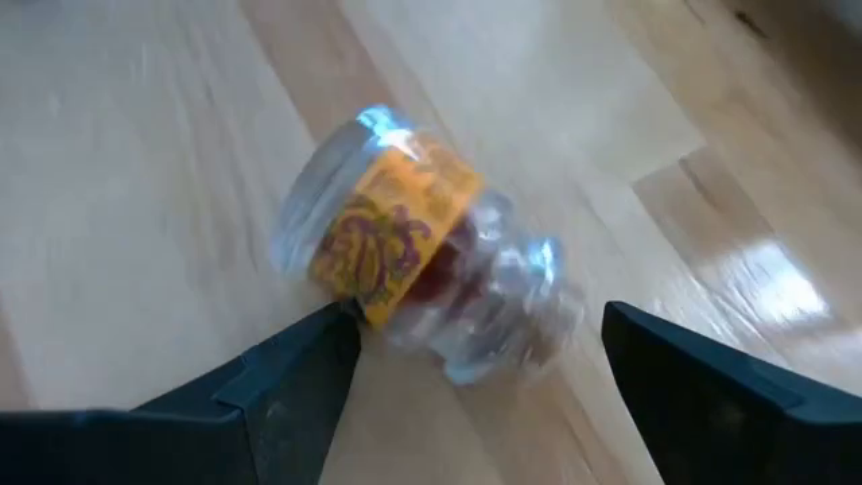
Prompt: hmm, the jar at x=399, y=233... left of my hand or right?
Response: left

